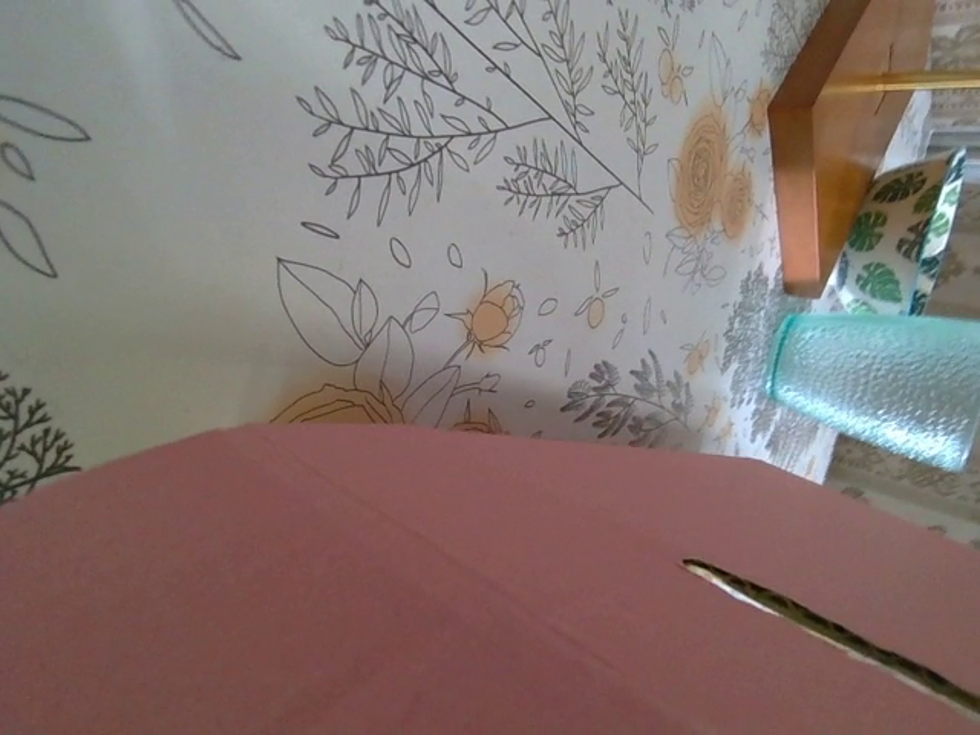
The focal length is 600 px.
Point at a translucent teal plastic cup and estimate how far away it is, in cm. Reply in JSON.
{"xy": [893, 382], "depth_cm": 29.3}
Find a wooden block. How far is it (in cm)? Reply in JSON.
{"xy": [832, 137], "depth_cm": 27.2}
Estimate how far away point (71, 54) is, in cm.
7.3
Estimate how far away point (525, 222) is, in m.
0.15
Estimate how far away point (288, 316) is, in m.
0.10
